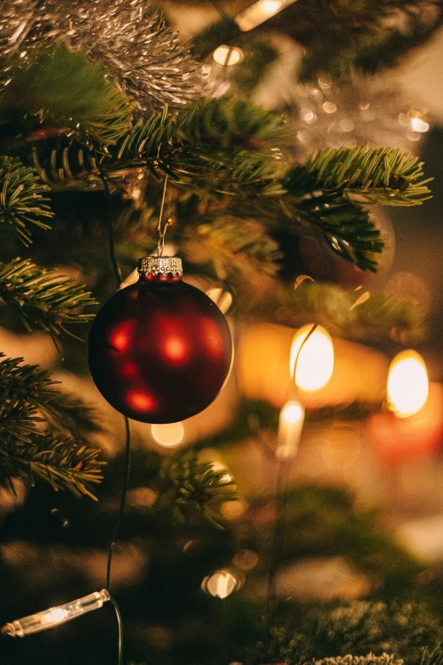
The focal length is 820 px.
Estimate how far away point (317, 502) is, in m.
0.52
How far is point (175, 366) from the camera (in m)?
0.34
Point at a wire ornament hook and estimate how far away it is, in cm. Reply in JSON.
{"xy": [160, 218], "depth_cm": 37.0}
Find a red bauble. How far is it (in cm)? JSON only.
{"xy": [160, 346], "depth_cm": 33.3}
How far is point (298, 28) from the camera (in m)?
0.52
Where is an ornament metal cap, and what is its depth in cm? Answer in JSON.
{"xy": [160, 266], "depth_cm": 35.1}
